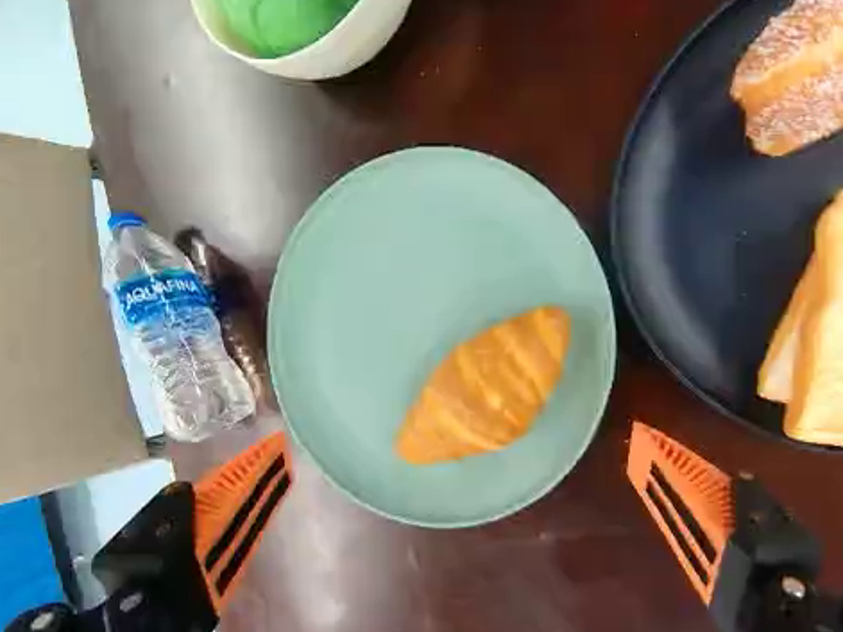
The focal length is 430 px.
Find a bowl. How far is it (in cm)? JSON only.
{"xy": [355, 40], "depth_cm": 26.2}
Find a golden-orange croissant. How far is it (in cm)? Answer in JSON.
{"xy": [482, 398], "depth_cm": 25.0}
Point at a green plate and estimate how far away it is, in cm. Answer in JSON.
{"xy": [432, 242], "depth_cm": 29.7}
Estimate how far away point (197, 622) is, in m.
0.118
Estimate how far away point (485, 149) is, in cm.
28.5
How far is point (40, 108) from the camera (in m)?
1.538
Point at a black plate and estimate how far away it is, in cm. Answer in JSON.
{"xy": [713, 219], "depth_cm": 23.8}
